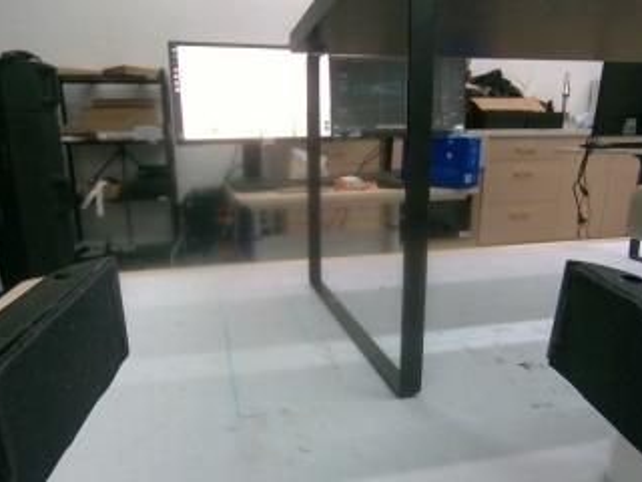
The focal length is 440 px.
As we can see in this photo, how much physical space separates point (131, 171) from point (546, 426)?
309.8cm

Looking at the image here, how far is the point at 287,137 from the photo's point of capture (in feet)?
5.496

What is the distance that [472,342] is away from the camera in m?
0.296

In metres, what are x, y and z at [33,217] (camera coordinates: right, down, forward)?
(-1.347, -0.108, 1.939)

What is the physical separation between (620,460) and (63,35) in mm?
3277

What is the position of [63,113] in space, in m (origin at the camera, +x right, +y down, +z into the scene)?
(-1.701, -0.840, 2.748)

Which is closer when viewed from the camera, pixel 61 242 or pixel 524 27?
pixel 524 27

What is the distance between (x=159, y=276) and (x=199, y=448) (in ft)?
0.915

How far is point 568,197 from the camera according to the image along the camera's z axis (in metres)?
3.014

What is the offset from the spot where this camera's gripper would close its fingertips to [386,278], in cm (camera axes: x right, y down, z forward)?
(6.1, 2.9, 31.9)

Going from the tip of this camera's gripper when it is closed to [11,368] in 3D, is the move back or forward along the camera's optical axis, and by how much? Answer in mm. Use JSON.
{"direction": "back", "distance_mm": 61}

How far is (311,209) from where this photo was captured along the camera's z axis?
0.402m

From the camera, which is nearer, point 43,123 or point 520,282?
point 520,282

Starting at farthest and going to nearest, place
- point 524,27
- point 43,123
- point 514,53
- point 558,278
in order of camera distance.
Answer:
1. point 43,123
2. point 558,278
3. point 514,53
4. point 524,27

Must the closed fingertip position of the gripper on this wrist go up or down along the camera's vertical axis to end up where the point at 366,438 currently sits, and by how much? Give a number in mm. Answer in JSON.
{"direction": "down", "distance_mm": 83}

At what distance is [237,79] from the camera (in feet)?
5.197

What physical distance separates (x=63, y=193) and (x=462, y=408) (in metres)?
2.298

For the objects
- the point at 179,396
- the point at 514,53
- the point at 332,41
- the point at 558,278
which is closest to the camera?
the point at 179,396

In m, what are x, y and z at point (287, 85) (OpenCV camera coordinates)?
(-0.128, -0.590, 1.647)

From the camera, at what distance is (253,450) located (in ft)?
0.632

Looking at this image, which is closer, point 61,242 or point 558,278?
point 558,278

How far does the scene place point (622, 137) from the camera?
1.803 meters

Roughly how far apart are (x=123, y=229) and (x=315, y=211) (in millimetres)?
2893

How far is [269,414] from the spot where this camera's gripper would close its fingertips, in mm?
134

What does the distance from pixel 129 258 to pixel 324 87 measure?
6.005 feet

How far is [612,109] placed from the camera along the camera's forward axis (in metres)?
1.759

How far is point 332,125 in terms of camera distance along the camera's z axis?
1.691m
